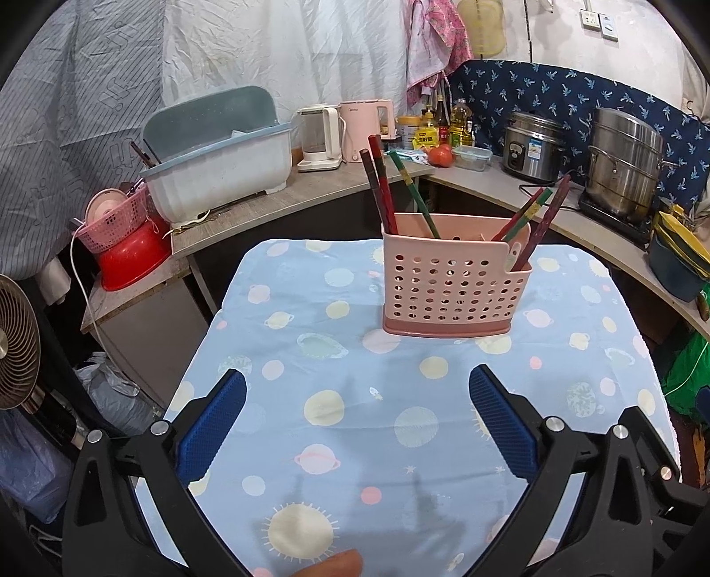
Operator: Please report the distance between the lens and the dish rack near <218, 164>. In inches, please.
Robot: about 21.0 in
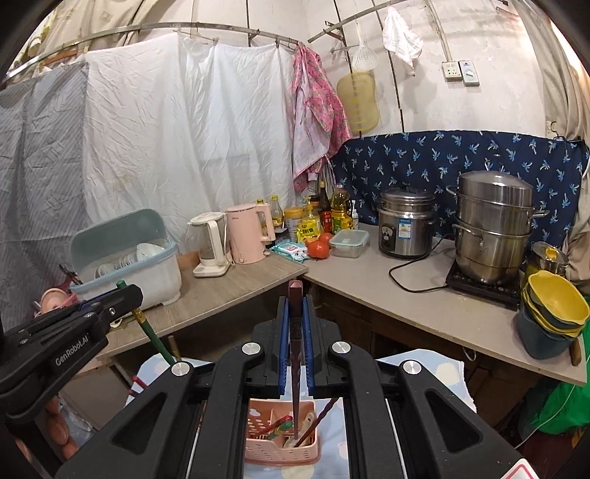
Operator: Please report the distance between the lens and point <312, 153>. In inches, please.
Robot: about 47.2 in
